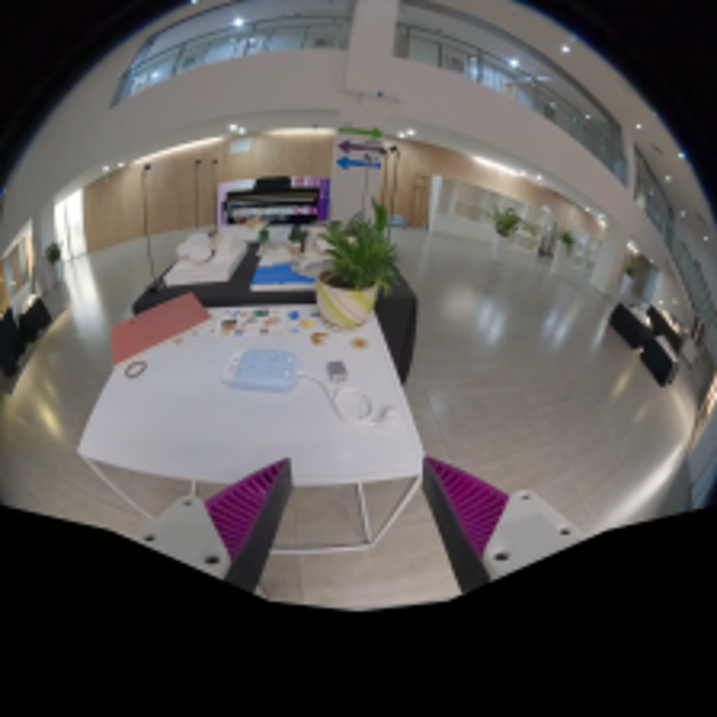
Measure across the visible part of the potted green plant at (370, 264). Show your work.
Real size ~ 17.3 cm
Endpoints: (331, 264), (395, 264)
Size in the image = 395 - 331 = 64 px
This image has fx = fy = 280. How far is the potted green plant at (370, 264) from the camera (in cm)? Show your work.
Distance = focal length * real size / size in the image = 280 * 17.3 / 64 = 75.7 cm
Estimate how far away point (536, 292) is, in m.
3.697
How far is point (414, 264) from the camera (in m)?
3.796
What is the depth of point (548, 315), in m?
3.105
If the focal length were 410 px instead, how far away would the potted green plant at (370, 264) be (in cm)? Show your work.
Distance = focal length * real size / size in the image = 410 * 17.3 / 64 = 110.8 cm
